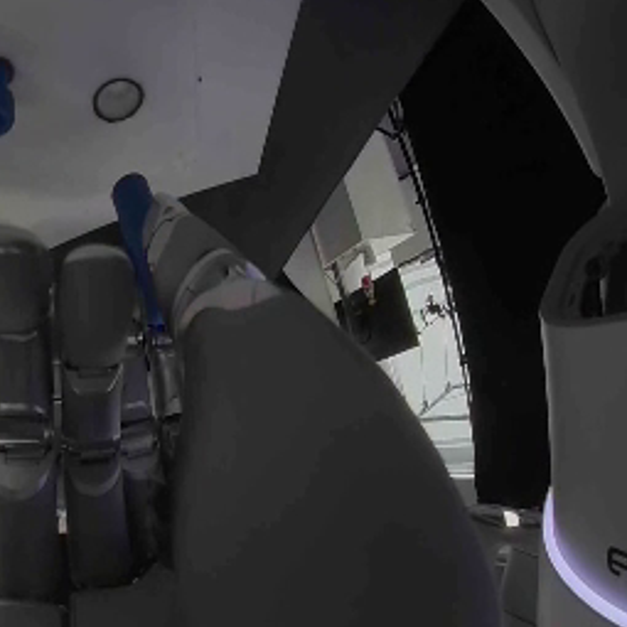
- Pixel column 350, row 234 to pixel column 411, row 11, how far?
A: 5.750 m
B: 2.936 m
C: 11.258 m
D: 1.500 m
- D: 1.500 m
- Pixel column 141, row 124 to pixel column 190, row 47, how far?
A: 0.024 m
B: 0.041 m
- B: 0.041 m
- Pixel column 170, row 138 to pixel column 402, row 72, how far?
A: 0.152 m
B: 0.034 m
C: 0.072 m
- A: 0.152 m
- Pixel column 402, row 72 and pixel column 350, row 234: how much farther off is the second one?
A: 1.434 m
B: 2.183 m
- A: 1.434 m
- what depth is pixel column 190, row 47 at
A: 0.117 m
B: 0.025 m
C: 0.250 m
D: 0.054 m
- A: 0.117 m
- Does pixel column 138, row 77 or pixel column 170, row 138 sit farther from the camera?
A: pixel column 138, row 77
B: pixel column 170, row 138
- B: pixel column 170, row 138
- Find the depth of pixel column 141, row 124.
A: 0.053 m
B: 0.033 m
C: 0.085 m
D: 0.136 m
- D: 0.136 m
